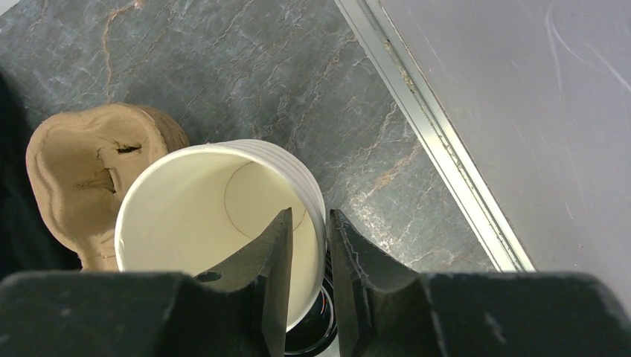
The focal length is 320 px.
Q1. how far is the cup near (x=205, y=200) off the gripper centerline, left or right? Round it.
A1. left 6 cm

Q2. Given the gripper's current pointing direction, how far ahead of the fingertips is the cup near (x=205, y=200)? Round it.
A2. roughly 2 cm

